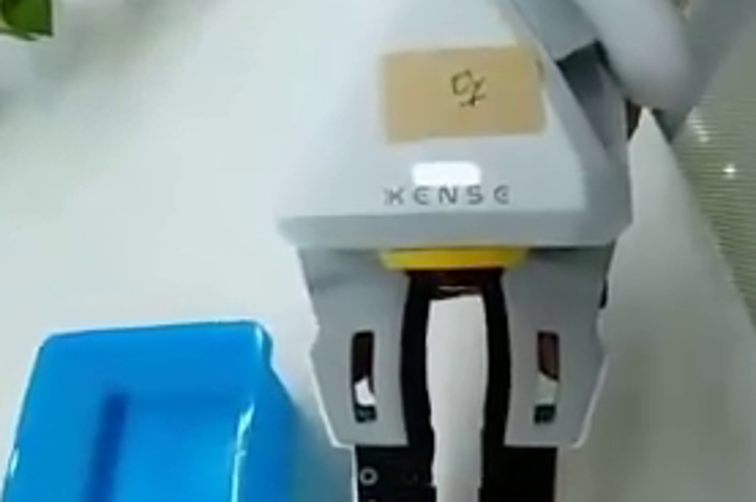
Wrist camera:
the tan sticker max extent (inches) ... 0.9
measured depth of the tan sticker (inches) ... 3.3
